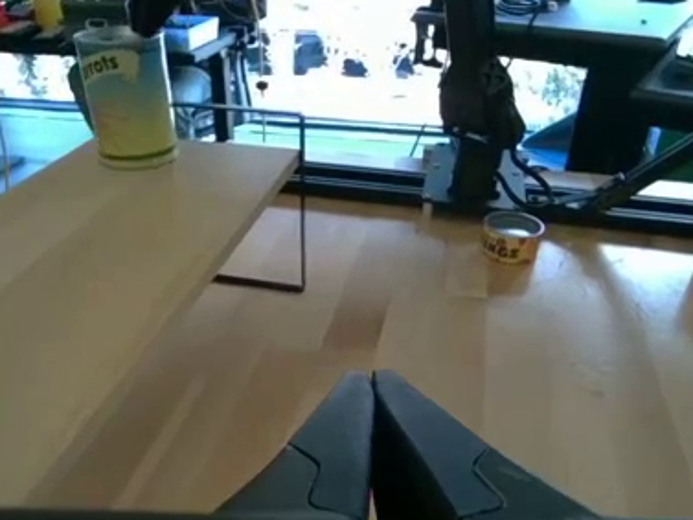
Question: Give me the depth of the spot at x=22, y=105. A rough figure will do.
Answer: I'd estimate 11 ft.

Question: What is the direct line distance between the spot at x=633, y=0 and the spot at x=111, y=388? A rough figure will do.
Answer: Roughly 5 ft in a straight line.

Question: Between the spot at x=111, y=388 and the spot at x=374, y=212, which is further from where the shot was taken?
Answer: I think the spot at x=374, y=212.

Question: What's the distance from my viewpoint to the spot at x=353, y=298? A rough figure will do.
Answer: Approximately 2 ft.

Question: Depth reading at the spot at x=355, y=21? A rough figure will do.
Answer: Somewhere near 11 ft.

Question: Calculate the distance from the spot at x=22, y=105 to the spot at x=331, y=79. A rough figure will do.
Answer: It comes to 6 ft.

